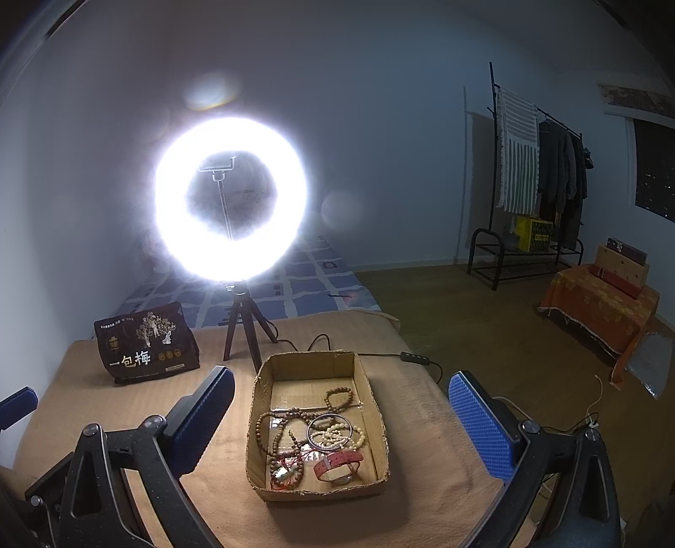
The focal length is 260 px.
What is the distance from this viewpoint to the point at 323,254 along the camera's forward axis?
1.259 m

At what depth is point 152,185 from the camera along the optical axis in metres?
1.073

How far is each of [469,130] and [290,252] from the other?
1731mm

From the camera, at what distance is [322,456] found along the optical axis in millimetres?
320

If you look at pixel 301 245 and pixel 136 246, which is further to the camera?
pixel 301 245

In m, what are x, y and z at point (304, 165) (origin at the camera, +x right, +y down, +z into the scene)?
(-0.226, -0.826, 1.524)

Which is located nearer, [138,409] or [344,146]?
[138,409]

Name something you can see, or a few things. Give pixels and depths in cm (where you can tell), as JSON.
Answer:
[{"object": "shallow cardboard box", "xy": [368, 398], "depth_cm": 37.3}, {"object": "tripod", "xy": [242, 309], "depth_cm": 46.6}, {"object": "red-strap watch", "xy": [338, 464], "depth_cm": 25.8}, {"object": "black printed pouch", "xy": [146, 344], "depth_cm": 43.0}, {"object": "silver bangle", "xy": [330, 428]}]

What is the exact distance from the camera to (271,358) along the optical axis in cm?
44.6

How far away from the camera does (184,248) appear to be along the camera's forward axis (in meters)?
0.391

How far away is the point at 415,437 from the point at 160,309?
1.732 ft

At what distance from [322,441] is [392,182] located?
1728 millimetres

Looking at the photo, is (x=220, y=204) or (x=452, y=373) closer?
(x=220, y=204)

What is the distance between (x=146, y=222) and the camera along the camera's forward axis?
1.038 metres

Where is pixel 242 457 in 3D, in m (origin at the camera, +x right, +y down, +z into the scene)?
(-0.145, 0.247, 0.313)

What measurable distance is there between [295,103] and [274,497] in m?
1.839

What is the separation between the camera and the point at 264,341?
59.8cm

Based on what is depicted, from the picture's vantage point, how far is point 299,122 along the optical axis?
4.560 feet
